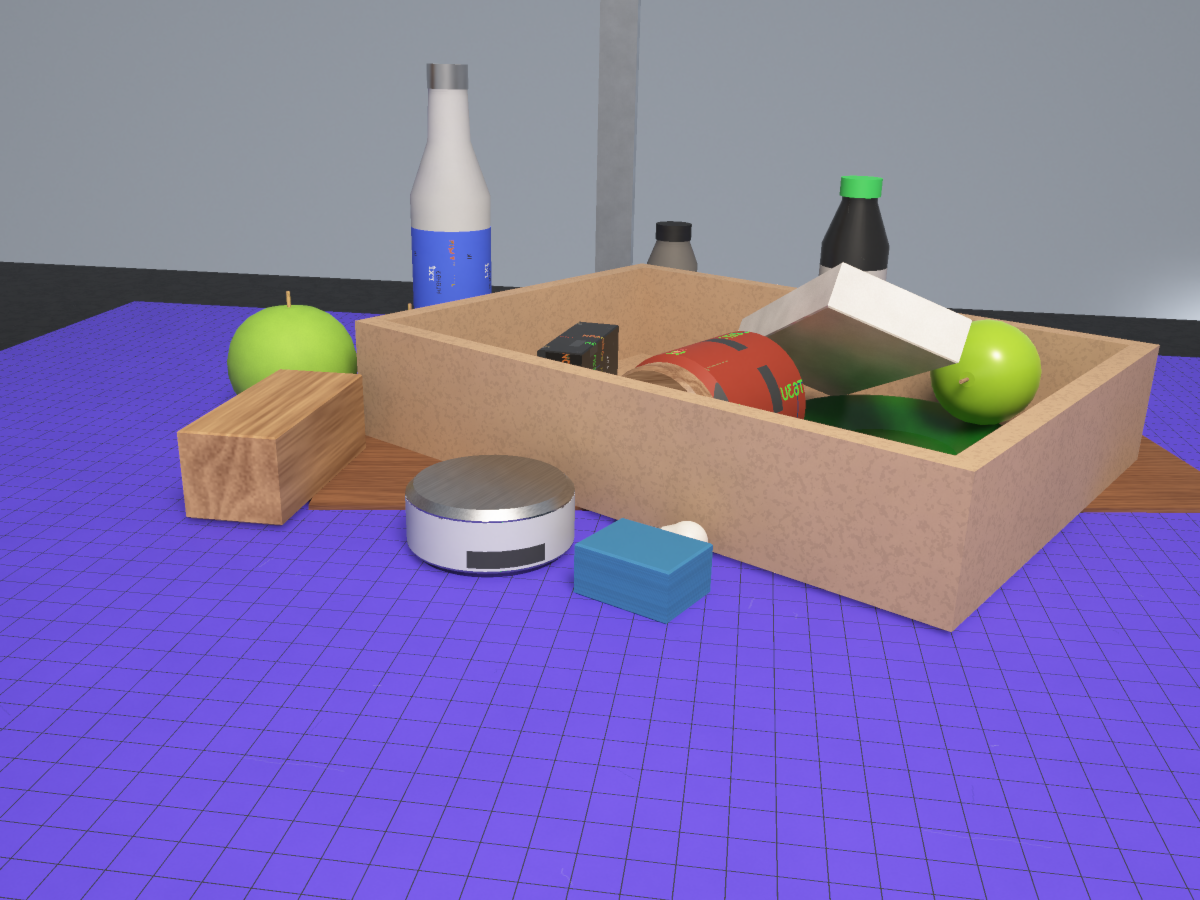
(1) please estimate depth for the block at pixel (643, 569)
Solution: 48.3 cm, roughly.
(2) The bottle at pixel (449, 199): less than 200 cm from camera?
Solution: yes
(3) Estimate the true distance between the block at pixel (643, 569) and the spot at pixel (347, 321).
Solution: About 62.7 cm apart.
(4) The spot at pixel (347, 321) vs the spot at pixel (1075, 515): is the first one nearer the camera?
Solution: no
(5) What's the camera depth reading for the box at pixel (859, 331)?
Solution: Roughly 61.3 cm from the viewpoint.
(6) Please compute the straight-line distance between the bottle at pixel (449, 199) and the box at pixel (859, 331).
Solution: Approximately 33.3 cm.
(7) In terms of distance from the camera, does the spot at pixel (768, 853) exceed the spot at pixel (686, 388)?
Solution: no
